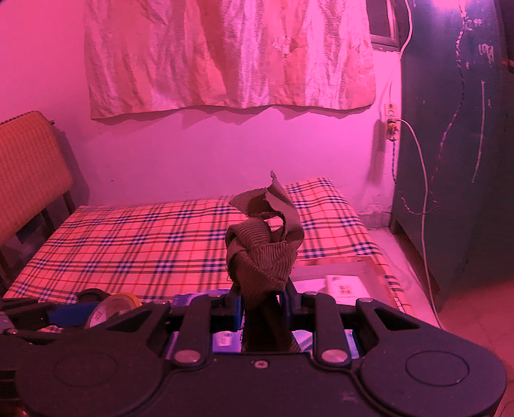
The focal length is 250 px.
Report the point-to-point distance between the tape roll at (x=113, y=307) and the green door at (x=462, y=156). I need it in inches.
35 inches.
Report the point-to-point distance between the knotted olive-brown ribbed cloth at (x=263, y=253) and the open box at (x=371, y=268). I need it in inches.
13 inches.
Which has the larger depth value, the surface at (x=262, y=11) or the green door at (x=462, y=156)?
The surface at (x=262, y=11).
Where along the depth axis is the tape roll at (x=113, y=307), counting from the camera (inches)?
7 inches.
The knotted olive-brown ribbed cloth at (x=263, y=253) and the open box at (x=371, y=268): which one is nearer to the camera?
The knotted olive-brown ribbed cloth.
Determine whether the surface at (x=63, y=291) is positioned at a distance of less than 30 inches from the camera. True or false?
True.
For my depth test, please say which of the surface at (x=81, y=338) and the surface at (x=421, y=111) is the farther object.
The surface at (x=421, y=111).
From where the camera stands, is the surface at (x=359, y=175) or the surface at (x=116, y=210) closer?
The surface at (x=116, y=210).
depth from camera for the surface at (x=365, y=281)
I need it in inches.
15 inches.
